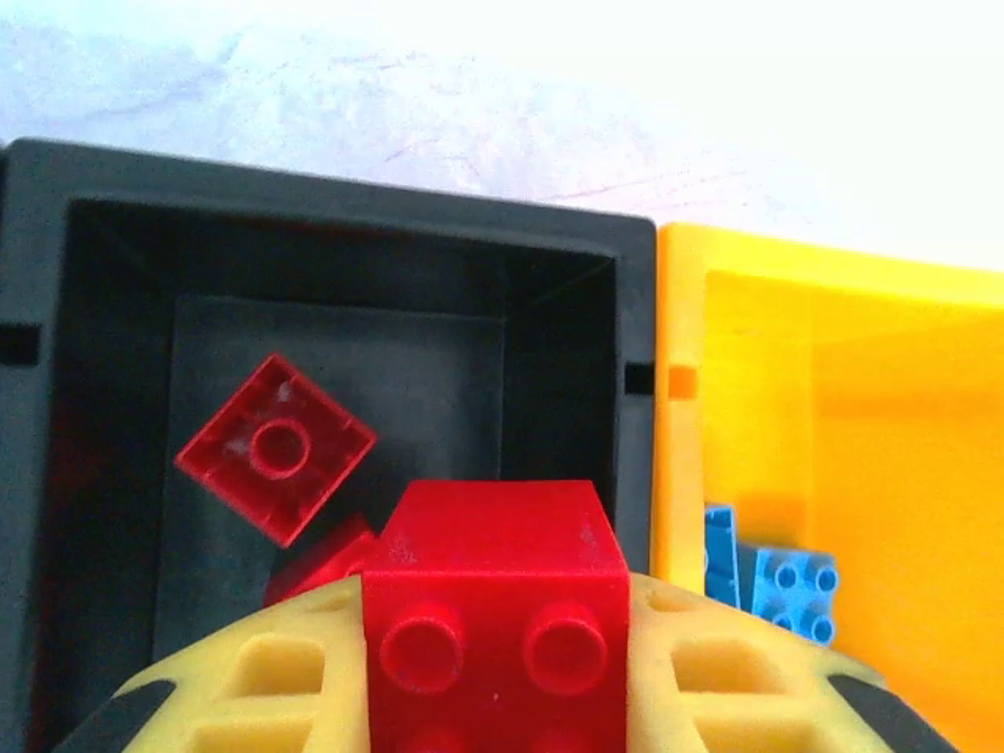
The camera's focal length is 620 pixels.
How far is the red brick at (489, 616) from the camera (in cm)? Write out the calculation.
Physical size: about 2.9 cm
Edge pixels: (364, 616), (628, 616)
Size in pixels = 628 - 364 = 264 px
Distance from the camera = focal length * physical size / size in pixels = 620 * 2.9 / 264 = 6.8 cm
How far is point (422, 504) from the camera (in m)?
0.088
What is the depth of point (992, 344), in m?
0.167
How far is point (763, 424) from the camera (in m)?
0.222
